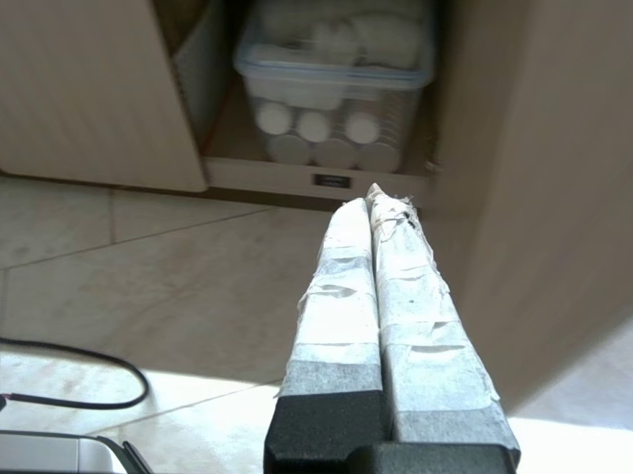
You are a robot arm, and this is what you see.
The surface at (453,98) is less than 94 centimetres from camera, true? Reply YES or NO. YES.
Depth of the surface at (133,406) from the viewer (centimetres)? 71
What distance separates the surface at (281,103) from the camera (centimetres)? 77
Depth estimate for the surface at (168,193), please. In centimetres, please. 96
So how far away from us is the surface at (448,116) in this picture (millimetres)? 669
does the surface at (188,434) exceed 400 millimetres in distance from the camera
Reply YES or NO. YES.
